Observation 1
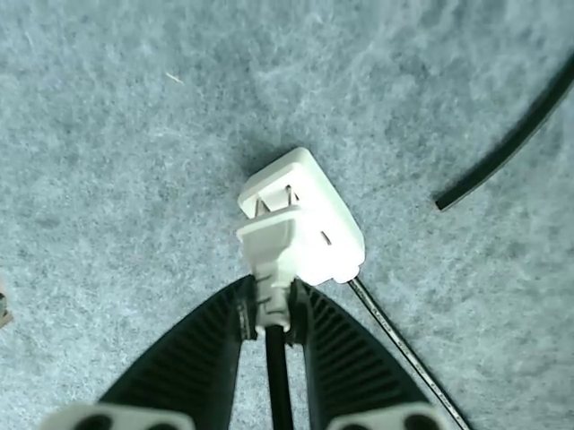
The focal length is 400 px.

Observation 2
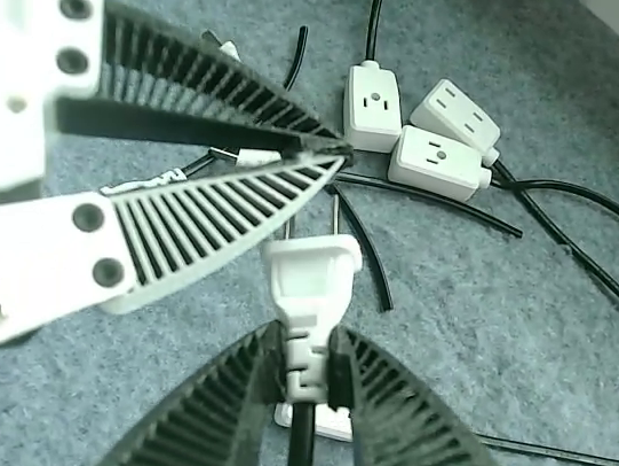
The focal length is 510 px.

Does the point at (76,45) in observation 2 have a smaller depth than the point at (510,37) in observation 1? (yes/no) Yes
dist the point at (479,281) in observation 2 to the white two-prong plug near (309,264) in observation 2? About 0.181 m
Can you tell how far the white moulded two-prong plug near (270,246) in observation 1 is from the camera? About 0.118 m
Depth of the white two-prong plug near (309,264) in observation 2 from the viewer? About 0.119 m
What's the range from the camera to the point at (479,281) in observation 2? About 0.274 m
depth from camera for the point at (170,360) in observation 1 About 0.087 m
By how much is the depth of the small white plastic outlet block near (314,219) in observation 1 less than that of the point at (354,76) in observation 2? 0.149 m
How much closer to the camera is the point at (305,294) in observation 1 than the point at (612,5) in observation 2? 0.279 m
